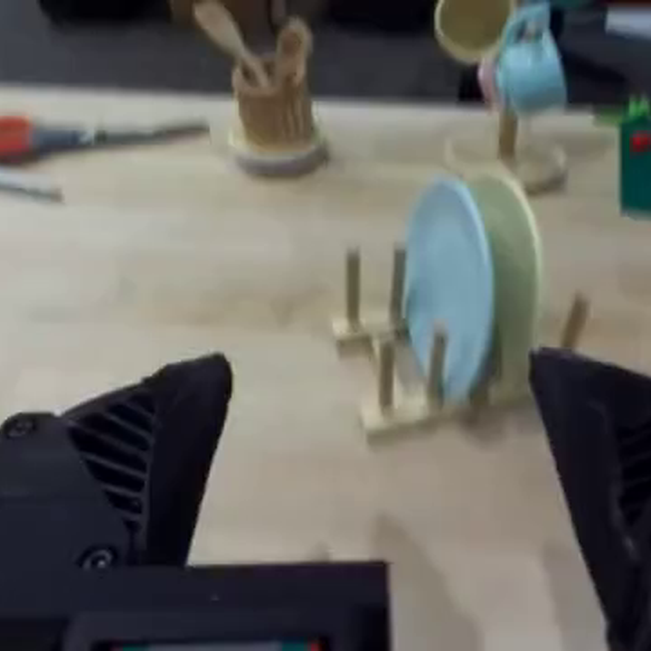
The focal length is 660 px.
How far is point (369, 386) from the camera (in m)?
0.375
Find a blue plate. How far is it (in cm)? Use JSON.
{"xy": [447, 245], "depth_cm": 33.5}
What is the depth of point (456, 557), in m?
0.302
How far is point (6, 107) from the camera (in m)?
0.621
